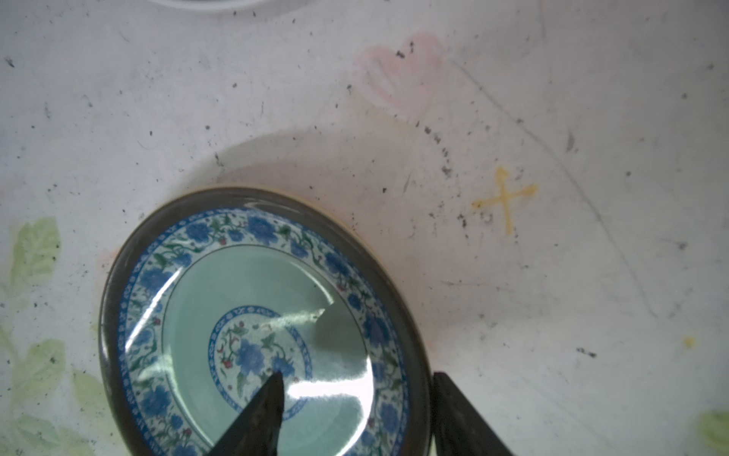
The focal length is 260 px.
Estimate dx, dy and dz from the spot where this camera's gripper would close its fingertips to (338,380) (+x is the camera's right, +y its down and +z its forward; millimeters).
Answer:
(-7, 6, 17)

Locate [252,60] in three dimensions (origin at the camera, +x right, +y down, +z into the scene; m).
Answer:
(-0.048, -0.077, 0.117)

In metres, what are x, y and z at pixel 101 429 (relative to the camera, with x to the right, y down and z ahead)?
(-0.162, 0.111, 0.161)

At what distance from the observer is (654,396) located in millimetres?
113

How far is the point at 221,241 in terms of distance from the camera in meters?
0.111

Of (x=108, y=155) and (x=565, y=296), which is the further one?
(x=108, y=155)

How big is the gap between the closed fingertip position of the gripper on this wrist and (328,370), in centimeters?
2.1

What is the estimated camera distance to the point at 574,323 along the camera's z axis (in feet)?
0.371

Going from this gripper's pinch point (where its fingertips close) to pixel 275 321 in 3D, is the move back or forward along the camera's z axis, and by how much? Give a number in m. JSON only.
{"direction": "forward", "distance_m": 0.020}

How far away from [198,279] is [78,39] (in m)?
0.128

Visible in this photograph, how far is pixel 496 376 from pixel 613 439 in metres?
0.059

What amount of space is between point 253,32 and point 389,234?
0.105 meters

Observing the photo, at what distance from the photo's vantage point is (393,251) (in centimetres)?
12.0

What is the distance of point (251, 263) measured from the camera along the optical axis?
112 mm

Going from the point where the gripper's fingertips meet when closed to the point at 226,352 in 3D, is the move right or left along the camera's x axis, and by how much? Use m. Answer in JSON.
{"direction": "left", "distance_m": 0.062}

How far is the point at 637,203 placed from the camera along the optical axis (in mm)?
103

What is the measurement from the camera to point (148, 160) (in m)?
0.131

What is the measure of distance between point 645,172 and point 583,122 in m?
0.031

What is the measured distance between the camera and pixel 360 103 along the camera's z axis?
0.113 meters

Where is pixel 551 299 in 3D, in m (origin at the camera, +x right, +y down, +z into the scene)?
(0.086, 0.024, 0.113)

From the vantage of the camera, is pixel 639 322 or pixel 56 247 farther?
pixel 56 247

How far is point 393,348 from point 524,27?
0.128 m

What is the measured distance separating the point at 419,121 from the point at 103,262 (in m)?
0.183

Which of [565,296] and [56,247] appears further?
[56,247]

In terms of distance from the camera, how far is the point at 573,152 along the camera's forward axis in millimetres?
104
